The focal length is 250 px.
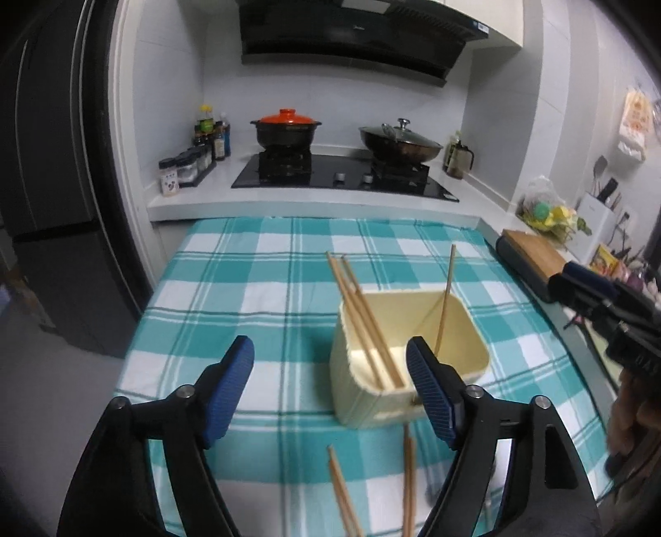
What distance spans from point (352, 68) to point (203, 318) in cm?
112.5

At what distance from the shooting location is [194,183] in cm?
69.8

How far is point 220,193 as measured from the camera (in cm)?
66.3

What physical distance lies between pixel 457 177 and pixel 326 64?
0.809 metres

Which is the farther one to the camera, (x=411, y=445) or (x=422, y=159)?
(x=422, y=159)

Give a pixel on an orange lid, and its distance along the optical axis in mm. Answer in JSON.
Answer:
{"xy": [286, 118], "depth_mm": 730}

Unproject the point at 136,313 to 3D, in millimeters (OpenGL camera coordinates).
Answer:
(-716, -150, -748)

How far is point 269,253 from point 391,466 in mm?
463

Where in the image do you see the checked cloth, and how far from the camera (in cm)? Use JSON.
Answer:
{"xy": [247, 289], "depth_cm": 45.8}

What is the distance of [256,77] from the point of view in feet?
2.754

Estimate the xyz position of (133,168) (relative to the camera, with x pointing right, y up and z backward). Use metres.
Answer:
(-0.510, 0.276, -0.480)

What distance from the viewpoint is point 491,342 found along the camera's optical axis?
397 millimetres

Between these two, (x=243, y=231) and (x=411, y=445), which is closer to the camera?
(x=411, y=445)

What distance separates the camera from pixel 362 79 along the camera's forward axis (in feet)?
2.921

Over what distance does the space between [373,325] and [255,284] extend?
0.265m

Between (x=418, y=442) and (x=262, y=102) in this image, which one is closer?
(x=418, y=442)

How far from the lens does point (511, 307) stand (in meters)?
0.474

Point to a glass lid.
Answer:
[398,138]

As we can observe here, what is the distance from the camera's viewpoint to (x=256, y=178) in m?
0.745

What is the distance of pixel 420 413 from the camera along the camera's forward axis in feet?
0.878

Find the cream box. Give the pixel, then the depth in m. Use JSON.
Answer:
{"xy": [467, 326], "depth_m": 0.278}
